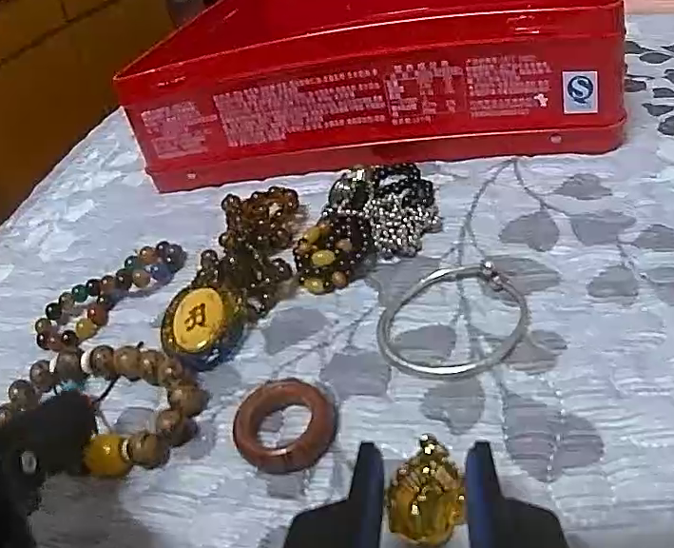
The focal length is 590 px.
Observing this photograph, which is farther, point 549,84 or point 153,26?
point 153,26

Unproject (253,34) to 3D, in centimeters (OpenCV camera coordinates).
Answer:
(-7.0, -18.7, 42.9)

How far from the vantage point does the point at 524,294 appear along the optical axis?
184 millimetres

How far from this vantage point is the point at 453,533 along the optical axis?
0.127 m

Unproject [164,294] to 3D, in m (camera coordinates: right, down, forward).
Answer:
(-0.072, 0.008, 0.236)

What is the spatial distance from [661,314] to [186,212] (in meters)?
0.220

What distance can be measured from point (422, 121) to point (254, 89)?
0.256 feet

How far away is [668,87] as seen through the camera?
0.902ft

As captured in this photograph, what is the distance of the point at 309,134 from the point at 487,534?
217mm

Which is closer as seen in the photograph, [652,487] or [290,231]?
[652,487]

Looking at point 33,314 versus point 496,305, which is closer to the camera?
point 496,305

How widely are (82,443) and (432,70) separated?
0.634 ft

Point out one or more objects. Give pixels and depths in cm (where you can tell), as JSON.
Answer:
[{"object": "yellow pendant", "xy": [200, 320], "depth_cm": 20.4}, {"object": "gold ornament", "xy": [428, 505], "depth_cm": 11.8}, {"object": "silver bangle", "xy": [452, 320]}, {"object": "wooden ring", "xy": [286, 422]}, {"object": "red tin box", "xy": [369, 88], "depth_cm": 24.6}]

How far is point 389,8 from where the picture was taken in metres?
0.428

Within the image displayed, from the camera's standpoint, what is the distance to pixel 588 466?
0.131 meters

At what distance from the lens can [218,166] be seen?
0.291m

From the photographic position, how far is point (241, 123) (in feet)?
0.888

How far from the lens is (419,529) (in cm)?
11.9
